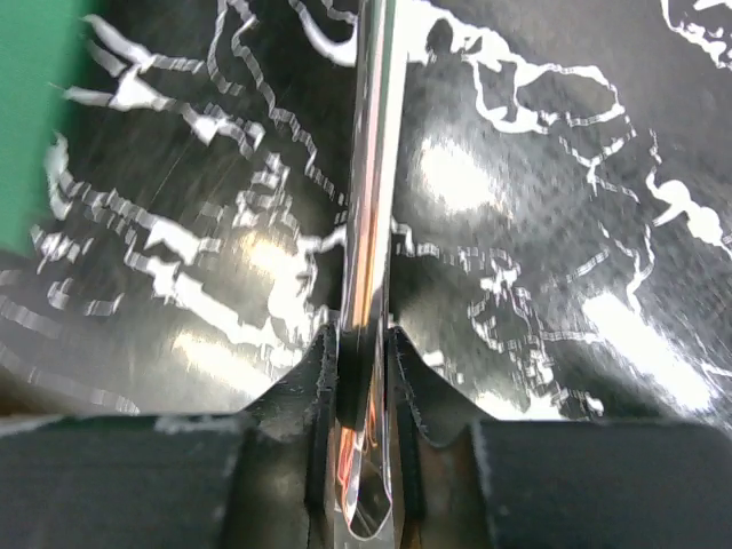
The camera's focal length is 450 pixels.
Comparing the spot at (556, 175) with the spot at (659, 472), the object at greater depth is the spot at (556, 175).
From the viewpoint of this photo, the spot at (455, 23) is 11.4 centimeters away.
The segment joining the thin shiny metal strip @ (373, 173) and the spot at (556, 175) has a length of 5.5 centimeters.
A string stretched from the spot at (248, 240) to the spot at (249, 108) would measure 3.9 centimeters.
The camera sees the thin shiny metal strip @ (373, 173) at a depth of 12.4 centimeters.
